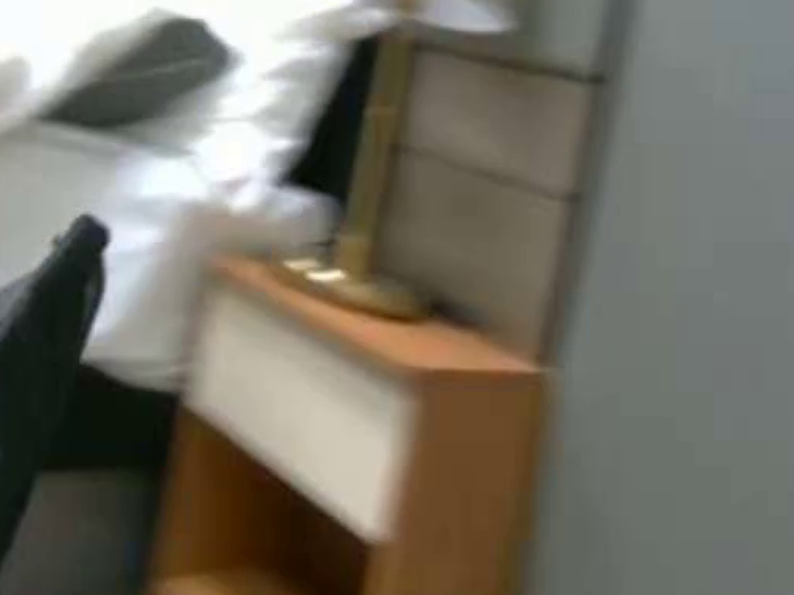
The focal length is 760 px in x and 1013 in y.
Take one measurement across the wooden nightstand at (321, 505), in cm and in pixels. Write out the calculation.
Actual span: about 51.0 cm
Edges: (166, 478), (523, 541)
Apparent span = sqrt((523 - 166)^2 + (541 - 478)^2) = 363 px
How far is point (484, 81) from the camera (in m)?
1.15
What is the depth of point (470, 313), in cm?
114.5
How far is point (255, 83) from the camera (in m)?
1.16
